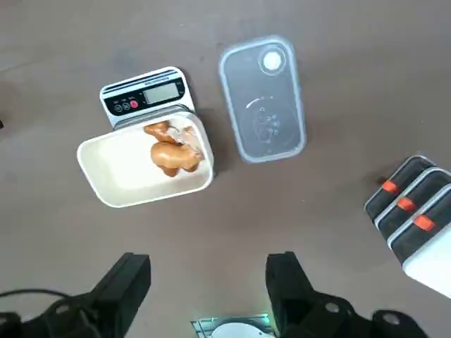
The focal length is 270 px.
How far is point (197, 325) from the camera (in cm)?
70.6
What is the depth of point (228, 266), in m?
0.60
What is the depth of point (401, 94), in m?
0.41
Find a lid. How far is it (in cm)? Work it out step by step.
Location: (257, 68)
Edges: (252, 41), (277, 158)
Size in pixels = √((277 − 252)² + (158 − 41)²) = 120 px
Real size ≈ 19.1 cm
Depth = focal length × real size ÷ size in pixels = 270 × 19.1 ÷ 120 = 43.0 cm
